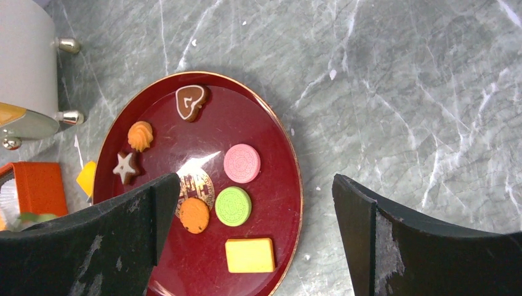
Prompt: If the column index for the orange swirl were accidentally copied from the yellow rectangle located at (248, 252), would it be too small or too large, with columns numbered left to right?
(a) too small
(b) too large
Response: (b)

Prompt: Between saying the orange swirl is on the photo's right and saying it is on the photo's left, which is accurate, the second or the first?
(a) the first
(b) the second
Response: (b)

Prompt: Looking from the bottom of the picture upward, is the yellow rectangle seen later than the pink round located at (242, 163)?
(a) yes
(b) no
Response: (b)

